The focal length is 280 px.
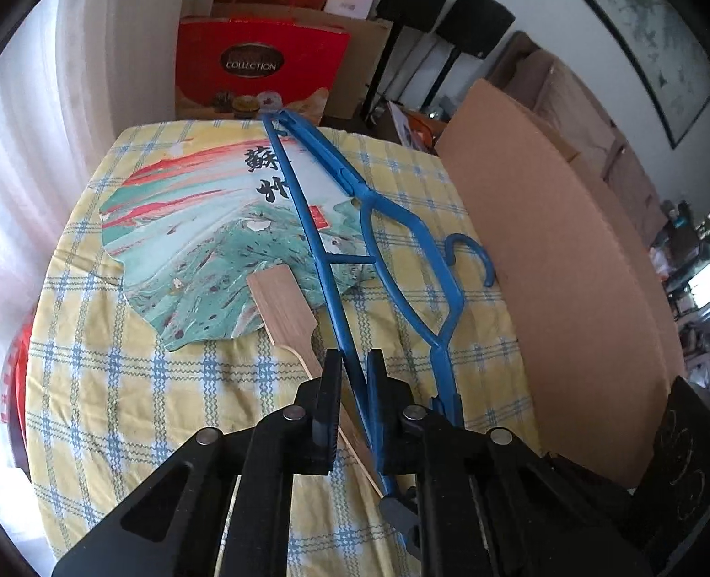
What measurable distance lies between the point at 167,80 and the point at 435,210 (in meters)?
0.412

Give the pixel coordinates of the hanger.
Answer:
(326, 261)

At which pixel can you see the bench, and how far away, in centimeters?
(127,380), 10.6 centimeters

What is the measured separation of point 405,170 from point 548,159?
0.456 feet

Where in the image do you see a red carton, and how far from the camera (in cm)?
(259,63), 36.4 cm

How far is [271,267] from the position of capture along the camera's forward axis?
152mm

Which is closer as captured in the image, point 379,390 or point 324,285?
point 379,390

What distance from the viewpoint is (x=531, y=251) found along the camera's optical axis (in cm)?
19.1

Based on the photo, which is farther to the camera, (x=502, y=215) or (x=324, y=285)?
(x=502, y=215)

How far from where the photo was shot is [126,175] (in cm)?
15.8

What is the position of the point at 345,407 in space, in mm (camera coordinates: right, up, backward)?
(-5, -62, -138)

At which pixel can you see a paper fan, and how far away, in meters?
(209, 246), 0.148 meters

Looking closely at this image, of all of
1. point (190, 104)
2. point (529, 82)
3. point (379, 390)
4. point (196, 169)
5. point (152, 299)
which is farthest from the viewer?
point (529, 82)

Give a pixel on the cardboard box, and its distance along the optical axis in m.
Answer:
(561,266), 0.165 m

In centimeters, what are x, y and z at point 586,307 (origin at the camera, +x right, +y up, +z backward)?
(15.6, -1.3, -14.4)

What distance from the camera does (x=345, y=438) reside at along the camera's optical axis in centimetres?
12.6

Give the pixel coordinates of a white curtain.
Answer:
(30, 129)

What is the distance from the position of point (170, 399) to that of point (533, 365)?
24.3 centimetres

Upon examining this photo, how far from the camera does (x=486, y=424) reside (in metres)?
0.159

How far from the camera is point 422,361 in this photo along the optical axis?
0.167 metres

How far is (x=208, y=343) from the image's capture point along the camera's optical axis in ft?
0.427

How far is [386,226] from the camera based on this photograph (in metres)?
0.213

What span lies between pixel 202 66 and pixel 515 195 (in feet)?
1.741
